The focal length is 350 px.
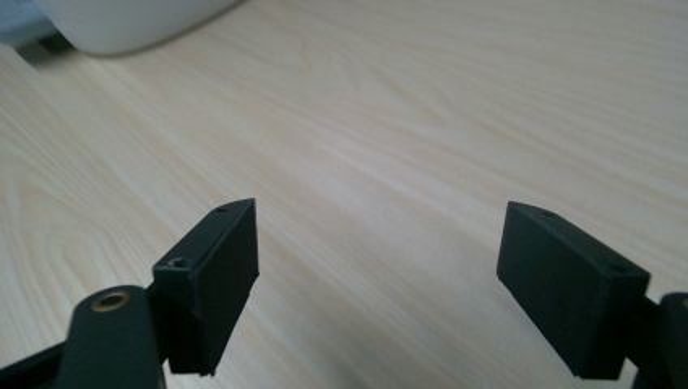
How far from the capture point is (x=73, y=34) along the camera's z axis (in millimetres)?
240

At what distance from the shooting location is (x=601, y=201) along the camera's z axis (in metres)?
0.15

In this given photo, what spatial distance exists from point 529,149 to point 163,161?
0.19 metres

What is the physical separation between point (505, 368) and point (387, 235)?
0.210 ft

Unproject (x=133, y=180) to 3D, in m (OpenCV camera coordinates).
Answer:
(-0.108, -0.007, 0.181)

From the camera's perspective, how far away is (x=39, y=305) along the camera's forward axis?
14.4 cm

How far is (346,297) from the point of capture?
136 mm

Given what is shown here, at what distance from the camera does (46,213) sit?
173mm

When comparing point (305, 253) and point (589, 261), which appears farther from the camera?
point (305, 253)

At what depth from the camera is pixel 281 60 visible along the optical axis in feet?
0.77

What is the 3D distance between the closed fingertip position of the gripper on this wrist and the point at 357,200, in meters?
0.05

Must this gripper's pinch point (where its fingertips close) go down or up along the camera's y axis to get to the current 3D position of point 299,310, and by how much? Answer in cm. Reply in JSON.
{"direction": "down", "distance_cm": 3.8}

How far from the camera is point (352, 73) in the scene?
22.0 centimetres

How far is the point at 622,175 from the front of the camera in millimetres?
161

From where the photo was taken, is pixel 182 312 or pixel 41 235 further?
pixel 41 235

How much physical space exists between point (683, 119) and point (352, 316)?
0.637 feet

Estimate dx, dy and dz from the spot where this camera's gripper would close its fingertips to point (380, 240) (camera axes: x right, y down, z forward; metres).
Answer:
(0.007, 0.013, 0.038)

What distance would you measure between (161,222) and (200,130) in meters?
0.06

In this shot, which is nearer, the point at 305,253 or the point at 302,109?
the point at 305,253

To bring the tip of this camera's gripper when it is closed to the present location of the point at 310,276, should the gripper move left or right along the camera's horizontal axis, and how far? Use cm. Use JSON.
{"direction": "left", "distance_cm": 2.2}

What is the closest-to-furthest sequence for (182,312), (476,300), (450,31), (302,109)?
(182,312) → (476,300) → (302,109) → (450,31)

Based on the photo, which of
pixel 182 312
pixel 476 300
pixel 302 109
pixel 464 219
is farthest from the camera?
pixel 302 109

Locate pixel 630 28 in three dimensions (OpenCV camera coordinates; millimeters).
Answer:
(185, -107, 226)

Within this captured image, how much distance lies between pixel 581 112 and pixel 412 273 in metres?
0.13

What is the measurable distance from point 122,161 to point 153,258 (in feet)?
0.23

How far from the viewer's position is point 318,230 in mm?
155

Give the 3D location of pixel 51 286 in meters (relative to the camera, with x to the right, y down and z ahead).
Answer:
(-0.124, 0.039, 0.149)
